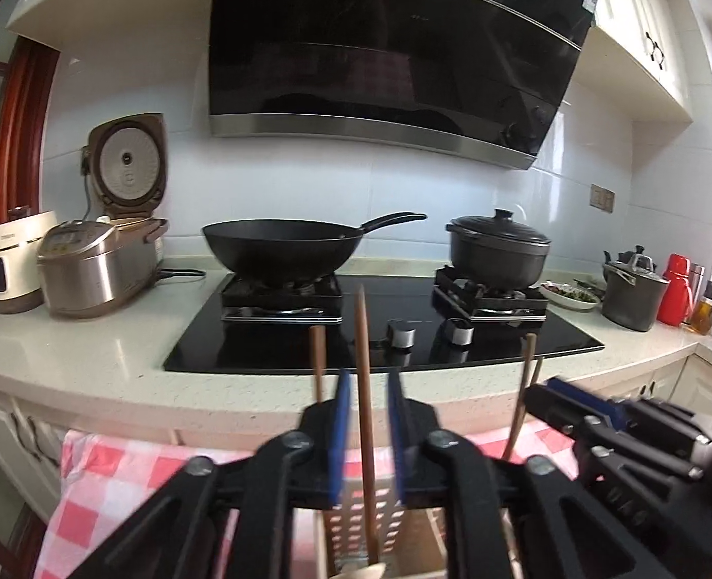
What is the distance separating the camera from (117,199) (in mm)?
661

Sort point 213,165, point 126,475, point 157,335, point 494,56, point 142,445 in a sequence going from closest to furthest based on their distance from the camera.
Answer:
point 126,475
point 142,445
point 157,335
point 494,56
point 213,165

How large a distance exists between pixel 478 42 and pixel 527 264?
1.747 feet

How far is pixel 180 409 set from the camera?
30.9 cm

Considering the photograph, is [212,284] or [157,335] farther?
[212,284]

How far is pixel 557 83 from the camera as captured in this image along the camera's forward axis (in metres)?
0.59

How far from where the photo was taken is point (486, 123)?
2.318 ft

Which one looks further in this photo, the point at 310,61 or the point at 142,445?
the point at 310,61

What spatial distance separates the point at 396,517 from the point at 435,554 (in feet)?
0.20

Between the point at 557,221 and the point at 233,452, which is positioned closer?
the point at 233,452

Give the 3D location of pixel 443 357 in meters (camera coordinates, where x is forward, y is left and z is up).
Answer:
(0.461, -0.132, -0.102)

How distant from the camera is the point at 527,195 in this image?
0.94 m

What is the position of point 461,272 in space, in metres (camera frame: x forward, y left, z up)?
(0.651, -0.224, 0.038)

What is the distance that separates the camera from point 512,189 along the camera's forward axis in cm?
92.5

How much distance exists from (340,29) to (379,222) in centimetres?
45.5

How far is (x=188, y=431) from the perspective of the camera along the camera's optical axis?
0.34 metres

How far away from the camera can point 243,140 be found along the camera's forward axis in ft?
2.47

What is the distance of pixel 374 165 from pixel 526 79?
19.31 inches

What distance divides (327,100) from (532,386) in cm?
71.7

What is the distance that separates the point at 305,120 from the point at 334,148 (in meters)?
0.14

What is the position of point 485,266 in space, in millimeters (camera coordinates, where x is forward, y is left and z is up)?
(596, -257, 47)

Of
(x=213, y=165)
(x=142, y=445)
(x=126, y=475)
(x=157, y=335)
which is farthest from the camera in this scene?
(x=213, y=165)

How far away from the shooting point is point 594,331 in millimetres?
592
